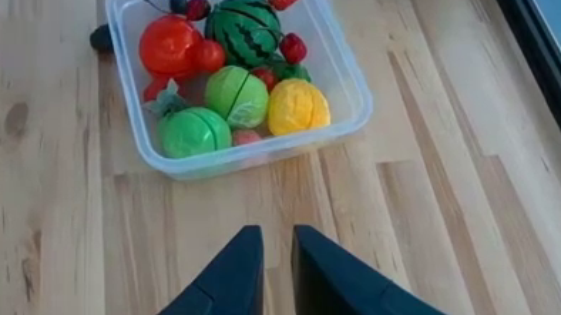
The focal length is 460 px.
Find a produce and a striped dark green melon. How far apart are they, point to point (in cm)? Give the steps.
Produce: pixel (298, 106), depth ≈ 37.2 cm
Striped dark green melon: pixel (241, 16), depth ≈ 37.9 cm
Offset across the image ≈ 8.8 cm
Depth offset = 37.9 - 37.2 = 0.7 cm
Straight-line distance = √(offset across the image² + depth offset²) = √(8.8² + 0.7²) = 8.8 cm
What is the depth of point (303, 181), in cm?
39.3
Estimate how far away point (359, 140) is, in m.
0.416
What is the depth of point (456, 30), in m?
0.486
